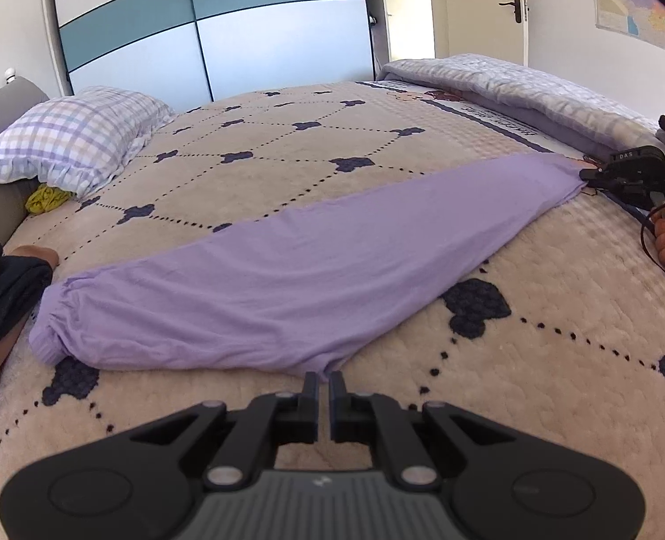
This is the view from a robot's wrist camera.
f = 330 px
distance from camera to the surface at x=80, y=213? 47.7 centimeters
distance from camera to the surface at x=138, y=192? 48.2 centimeters
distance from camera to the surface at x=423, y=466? 5.8 centimeters
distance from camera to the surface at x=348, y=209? 32.1 centimeters
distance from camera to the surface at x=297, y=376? 18.3 centimeters
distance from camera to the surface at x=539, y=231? 28.5 centimeters
